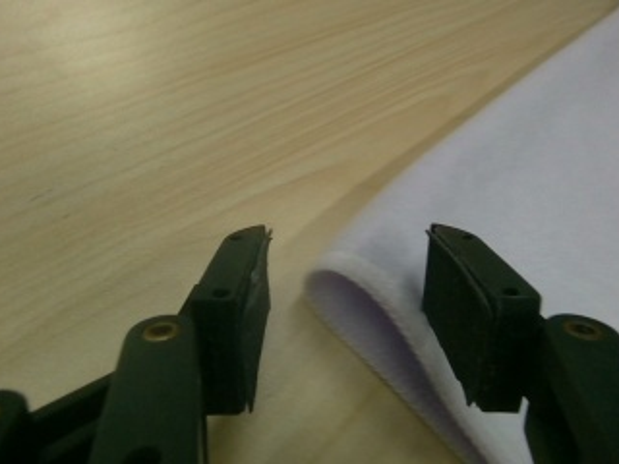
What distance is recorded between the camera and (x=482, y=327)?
2.89 inches

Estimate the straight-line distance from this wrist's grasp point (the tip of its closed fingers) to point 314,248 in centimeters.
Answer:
3.3

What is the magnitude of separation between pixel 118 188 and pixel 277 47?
0.341 ft

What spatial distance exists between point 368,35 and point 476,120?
73 mm

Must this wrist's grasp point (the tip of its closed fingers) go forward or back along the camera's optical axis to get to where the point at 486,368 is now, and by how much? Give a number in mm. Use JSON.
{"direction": "back", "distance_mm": 40}

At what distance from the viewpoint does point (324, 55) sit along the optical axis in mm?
201

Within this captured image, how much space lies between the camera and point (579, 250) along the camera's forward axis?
0.17 m

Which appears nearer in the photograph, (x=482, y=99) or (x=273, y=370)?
(x=273, y=370)

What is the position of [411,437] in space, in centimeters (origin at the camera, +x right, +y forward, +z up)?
(2.9, 12.1, -6.0)

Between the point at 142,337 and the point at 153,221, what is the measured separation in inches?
2.98

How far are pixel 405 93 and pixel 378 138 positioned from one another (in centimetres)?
3.7

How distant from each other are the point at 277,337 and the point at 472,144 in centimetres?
12.2

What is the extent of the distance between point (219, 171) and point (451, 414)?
4.27 inches

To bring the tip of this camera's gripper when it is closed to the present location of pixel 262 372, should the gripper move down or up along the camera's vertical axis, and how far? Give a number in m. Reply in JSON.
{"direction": "down", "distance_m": 0.033}

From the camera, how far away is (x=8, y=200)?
0.422 feet

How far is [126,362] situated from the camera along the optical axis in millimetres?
62

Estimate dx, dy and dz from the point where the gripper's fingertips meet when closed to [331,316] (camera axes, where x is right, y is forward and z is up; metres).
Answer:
(-0.002, 0.017, -0.019)

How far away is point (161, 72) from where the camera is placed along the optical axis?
171 millimetres

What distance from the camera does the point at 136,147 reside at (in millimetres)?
149

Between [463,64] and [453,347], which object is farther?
[463,64]

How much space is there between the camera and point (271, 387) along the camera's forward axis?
0.391 feet

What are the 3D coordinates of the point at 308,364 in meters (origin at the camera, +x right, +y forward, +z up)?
(0.000, 0.125, -0.039)

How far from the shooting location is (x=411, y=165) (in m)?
0.17

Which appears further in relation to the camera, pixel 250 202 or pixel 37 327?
pixel 250 202

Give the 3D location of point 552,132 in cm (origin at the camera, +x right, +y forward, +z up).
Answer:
(11.9, 20.5, 4.9)

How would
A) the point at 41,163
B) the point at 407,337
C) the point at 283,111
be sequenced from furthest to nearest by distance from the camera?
the point at 283,111, the point at 41,163, the point at 407,337

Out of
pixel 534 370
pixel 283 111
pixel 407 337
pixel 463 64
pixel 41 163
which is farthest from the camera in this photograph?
pixel 463 64
